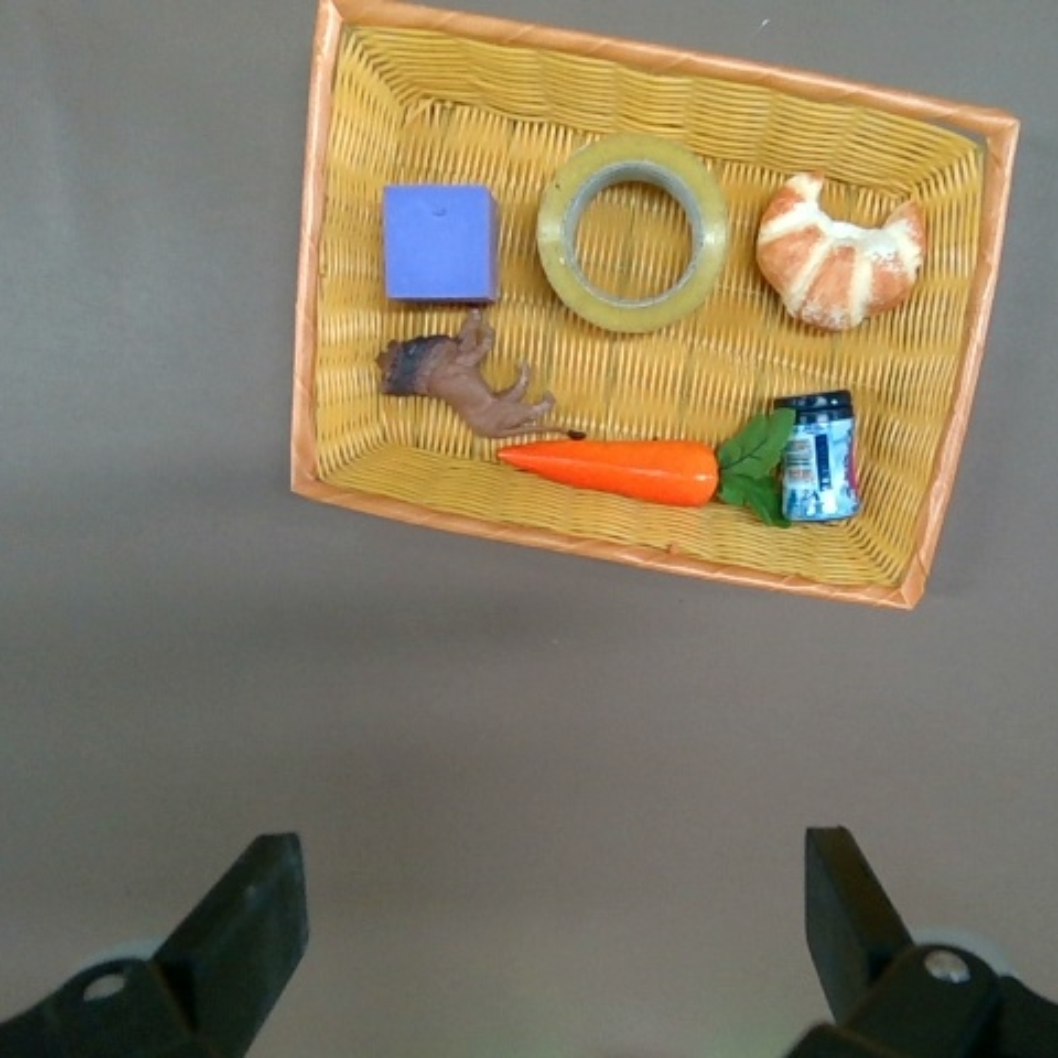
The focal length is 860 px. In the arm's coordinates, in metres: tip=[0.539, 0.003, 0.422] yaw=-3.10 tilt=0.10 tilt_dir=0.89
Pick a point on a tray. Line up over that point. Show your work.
Tray: pixel (653, 51)
Going straight down, the gripper lands at: (630, 508)
Offset right in the image ≈ 0.017 m
Offset up in the image ≈ 0.259 m
Image right, in the arm's axes = (cos(yaw), sin(yaw)) = (cos(-3.10), sin(-3.10)) = (-0.999, -0.042)
Image up, in the arm's axes = (-sin(yaw), cos(yaw)) = (0.042, -0.999)
Move = offset right × image right + offset up × image up = 0.017 × (-0.999, -0.042) + 0.259 × (0.042, -0.999) = (-0.006, -0.259) m
Goal = tip + move = (0.539, 0.003) + (-0.006, -0.259) = (0.533, -0.256) m
Length of the move = √((-0.006)² + (-0.259)²) = 0.259 m
Lined up before the move (within 0.02 m)? 0.259 ≥ 0.02, so no
